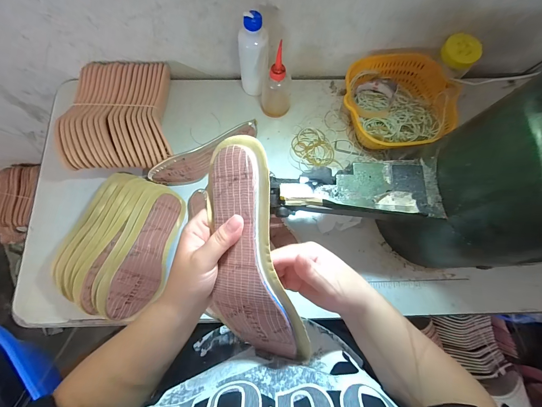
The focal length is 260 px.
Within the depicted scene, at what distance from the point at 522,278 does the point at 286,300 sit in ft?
2.122

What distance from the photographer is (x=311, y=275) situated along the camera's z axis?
246 mm

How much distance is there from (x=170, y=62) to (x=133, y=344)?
527 mm

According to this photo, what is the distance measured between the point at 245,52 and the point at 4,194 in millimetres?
1120

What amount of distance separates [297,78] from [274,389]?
58.9cm

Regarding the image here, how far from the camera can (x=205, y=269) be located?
0.828ft

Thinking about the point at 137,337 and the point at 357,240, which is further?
the point at 357,240

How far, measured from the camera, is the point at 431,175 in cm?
36.0

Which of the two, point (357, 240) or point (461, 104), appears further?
point (461, 104)

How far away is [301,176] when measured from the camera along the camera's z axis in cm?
36.0

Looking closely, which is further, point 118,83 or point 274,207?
point 118,83

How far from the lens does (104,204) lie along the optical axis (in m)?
0.478

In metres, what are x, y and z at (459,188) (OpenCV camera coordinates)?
(0.235, -0.019, 0.320)

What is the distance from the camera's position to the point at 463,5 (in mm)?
459

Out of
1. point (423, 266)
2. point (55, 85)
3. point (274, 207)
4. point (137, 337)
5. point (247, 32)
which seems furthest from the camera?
point (55, 85)

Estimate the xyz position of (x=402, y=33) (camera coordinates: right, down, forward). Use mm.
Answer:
(255, -329, 499)

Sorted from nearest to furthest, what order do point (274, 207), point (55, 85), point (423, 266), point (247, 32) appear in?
1. point (274, 207)
2. point (247, 32)
3. point (423, 266)
4. point (55, 85)

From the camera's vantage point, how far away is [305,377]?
24.7 centimetres

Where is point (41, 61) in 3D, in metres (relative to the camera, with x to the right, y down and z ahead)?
(-0.476, -0.294, 0.535)

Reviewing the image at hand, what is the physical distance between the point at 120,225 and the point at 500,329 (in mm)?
1411

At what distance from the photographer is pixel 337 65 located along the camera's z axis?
0.567 m

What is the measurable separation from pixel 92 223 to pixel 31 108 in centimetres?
48.2

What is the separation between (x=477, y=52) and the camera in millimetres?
482
